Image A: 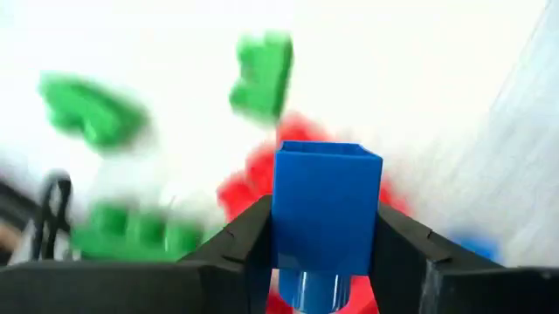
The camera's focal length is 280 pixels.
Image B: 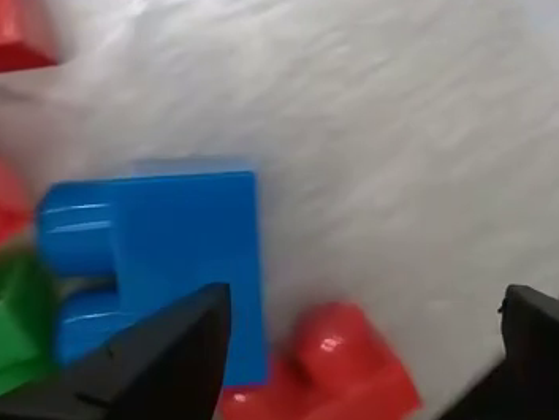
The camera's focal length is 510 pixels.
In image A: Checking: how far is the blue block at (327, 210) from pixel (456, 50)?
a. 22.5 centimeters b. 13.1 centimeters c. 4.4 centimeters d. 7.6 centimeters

a.

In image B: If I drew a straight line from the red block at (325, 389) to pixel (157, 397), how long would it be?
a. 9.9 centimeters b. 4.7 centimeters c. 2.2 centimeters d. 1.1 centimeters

a.

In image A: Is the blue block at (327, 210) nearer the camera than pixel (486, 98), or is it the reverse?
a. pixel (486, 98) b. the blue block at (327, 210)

b.

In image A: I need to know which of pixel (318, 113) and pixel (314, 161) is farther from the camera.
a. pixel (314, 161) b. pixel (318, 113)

b.

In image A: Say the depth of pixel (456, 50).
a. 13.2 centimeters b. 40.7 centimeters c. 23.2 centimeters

c.

